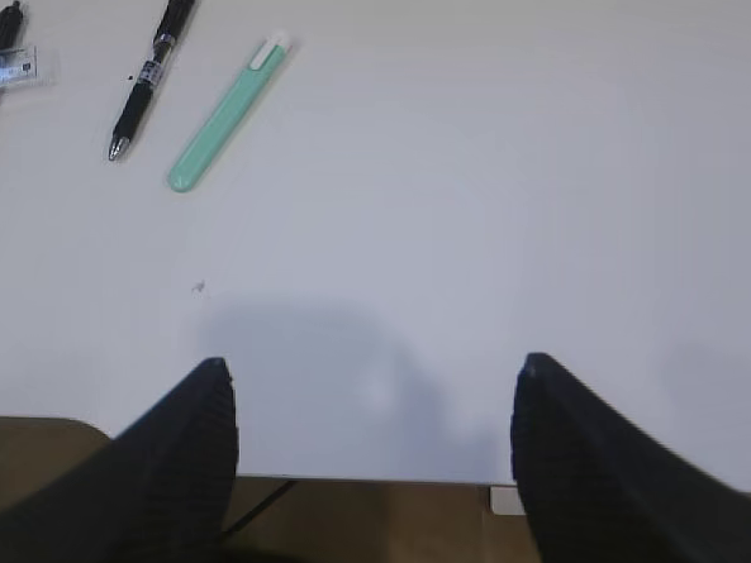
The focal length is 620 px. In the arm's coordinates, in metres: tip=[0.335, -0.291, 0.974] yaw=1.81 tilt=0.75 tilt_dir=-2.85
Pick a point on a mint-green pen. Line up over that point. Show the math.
Mint-green pen: at (191, 166)
Going straight down, the gripper lands at: (382, 422)
Error right in the image ≈ -0.110 m
Error up in the image ≈ 0.149 m
Image right, in the arm's axes = (cos(yaw), sin(yaw)) = (cos(1.81), sin(1.81)) = (-0.237, 0.972)
Image up, in the arm's axes = (-sin(yaw), cos(yaw)) = (-0.972, -0.237)
Move = error right × image right + error up × image up = -0.110 × (-0.237, 0.972) + 0.149 × (-0.972, -0.237) = (-0.119, -0.142) m
Goal = tip + move = (0.335, -0.291) + (-0.119, -0.142) = (0.216, -0.433) m
Distance to move = √((-0.119)² + (-0.142)²) = 0.185 m
Already lined up (within 0.02 m)? 0.185 ≥ 0.02, so no
